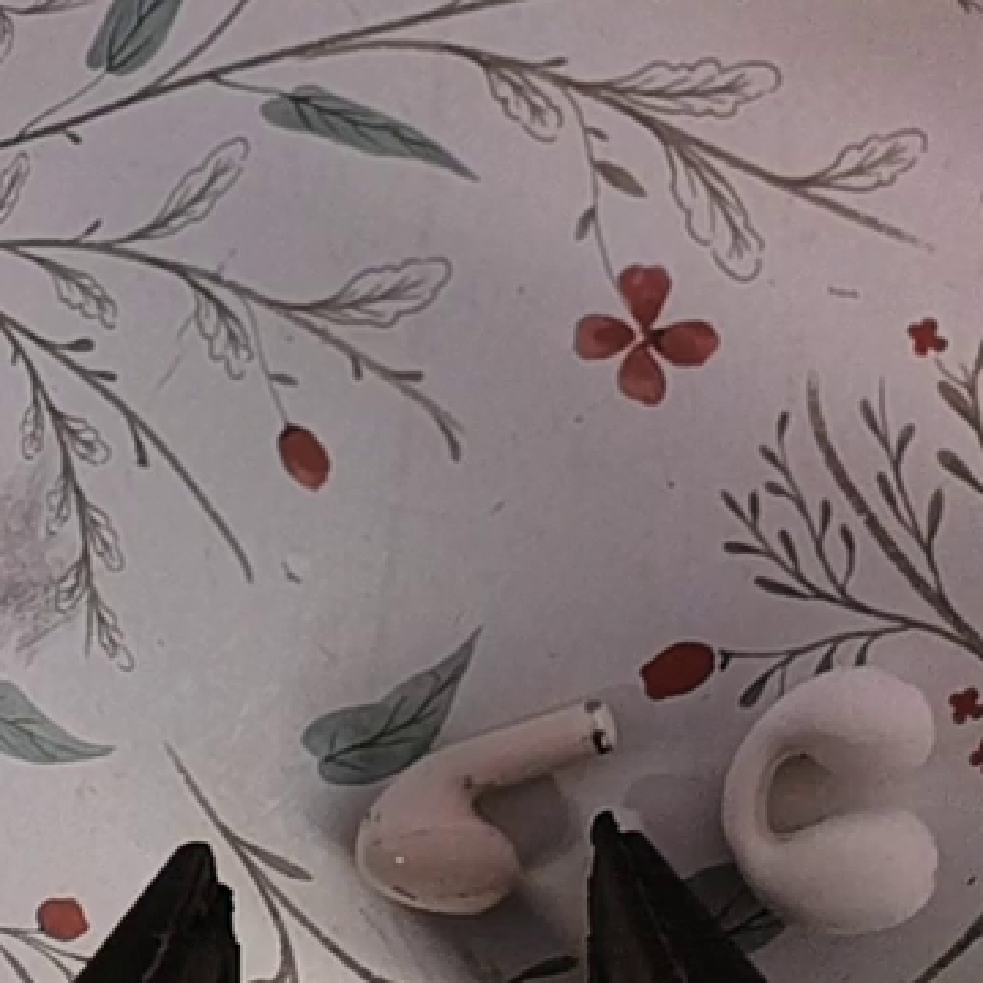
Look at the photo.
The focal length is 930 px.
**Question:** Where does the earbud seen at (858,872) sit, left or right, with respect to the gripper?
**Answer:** Right.

